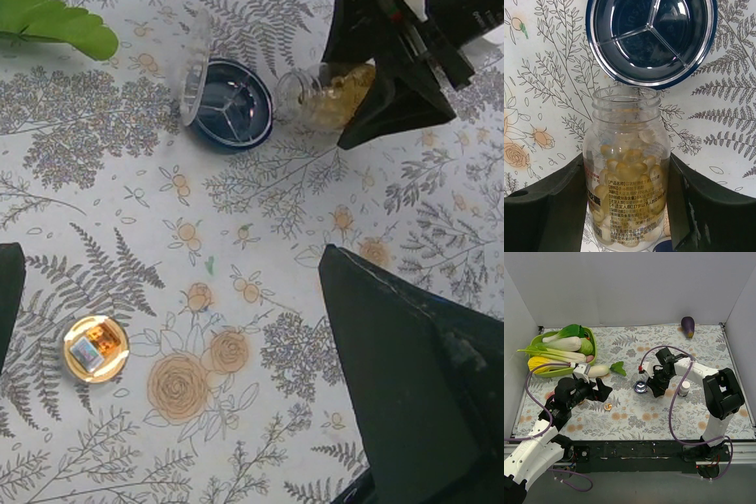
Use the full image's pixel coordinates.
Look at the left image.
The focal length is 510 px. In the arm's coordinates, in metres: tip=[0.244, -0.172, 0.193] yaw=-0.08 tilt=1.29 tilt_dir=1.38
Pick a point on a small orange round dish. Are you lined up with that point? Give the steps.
Small orange round dish: at (95, 348)
Where the gripper would land if lowered straight down: (68, 327)
Offset right in the image: about 0.016 m
Offset up in the image: about -0.011 m
Image right, in the arm's axes = (cos(yaw), sin(yaw)) = (cos(-0.08), sin(-0.08)) = (0.997, -0.080)
Image up, in the arm's axes = (-sin(yaw), cos(yaw)) = (0.080, 0.997)
Move = offset right * image right + offset up * image up = 0.016 * (0.997, -0.080) + (-0.011) * (0.080, 0.997) = (0.015, -0.012) m
New position = tip + move = (0.244, -0.172) + (0.015, -0.012) = (0.259, -0.184) m
Distance to move = sqrt(0.015^2 + (-0.012)^2) = 0.019 m
Lined up (within 0.02 m)? 0.019 < 0.02, so yes
